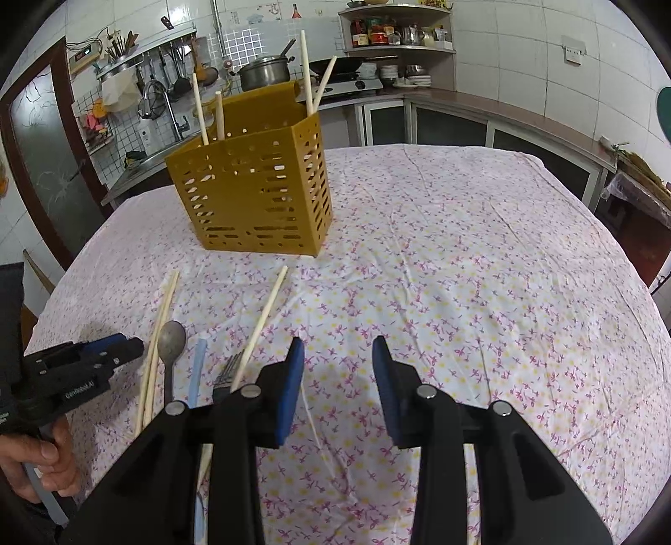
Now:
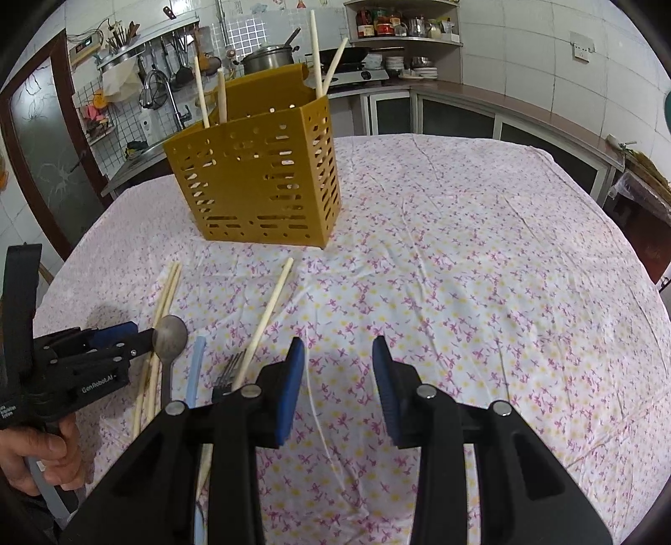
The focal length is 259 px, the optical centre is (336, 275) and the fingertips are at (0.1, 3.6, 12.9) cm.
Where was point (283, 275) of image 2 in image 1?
[278, 281]
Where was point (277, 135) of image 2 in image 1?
[271, 151]
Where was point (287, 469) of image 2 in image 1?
[281, 459]
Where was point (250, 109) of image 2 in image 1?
[246, 124]
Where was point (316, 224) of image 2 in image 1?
[308, 234]
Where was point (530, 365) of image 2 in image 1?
[512, 362]
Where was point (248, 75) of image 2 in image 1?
[243, 91]
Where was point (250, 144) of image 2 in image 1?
[247, 160]
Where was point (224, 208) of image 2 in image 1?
[223, 220]
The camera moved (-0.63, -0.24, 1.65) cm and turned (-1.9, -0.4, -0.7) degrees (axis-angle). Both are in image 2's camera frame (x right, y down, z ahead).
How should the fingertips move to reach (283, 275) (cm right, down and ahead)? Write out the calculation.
In image 1: (278, 281)
Lens distortion: small
With the camera's turn undone = (278, 281) rotated by (1.9, 0.4, 0.7) degrees = (280, 272)
Disparity in x = 280 − 283 = -3 px, too small to triangulate
Estimated depth ≈ 21.8 cm
Right of the camera = (x − centre x) × depth ÷ focal length = (283 − 336) × 21.8 ÷ 259 = -4.5 cm
Down from the camera = (y − centre y) × depth ÷ focal length = (275 − 275) × 21.8 ÷ 259 = 0.0 cm
From the fingertips = (right, down, depth) − fingertips = (-4.5, 0.0, 21.8) − (0.1, 3.6, 12.9) = (-4.6, -3.6, 8.9) cm
Between the fingers? no
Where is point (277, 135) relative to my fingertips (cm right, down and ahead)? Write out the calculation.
In image 1: (271, 151)
Lens distortion: too large to triangulate
Estimated depth ≈ 16.8 cm
Right of the camera ≈ -4.4 cm
Down from the camera ≈ -10.4 cm
From the fingertips = (right, down, depth) − fingertips = (-4.4, -10.4, 16.8) − (0.1, 3.6, 12.9) = (-4.5, -14.0, 3.9) cm
Between the fingers? no
